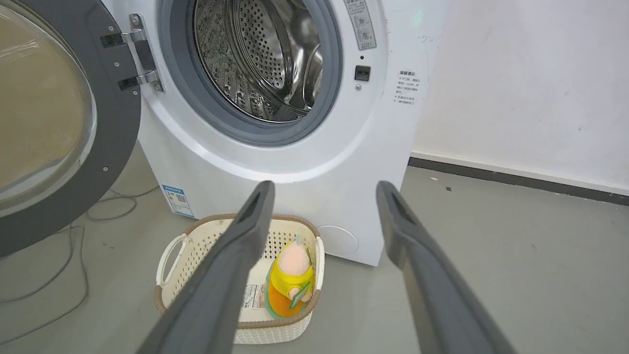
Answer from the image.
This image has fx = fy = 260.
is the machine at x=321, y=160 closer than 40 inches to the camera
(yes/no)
Yes.

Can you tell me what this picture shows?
A white front-loading washing machine stands open on a grey floor, with a cream basket holding a colourful plush toy in front of it and two dark gripper fingers in the foreground.

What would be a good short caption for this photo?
Toy in a basket by an open washer

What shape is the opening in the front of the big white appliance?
Round

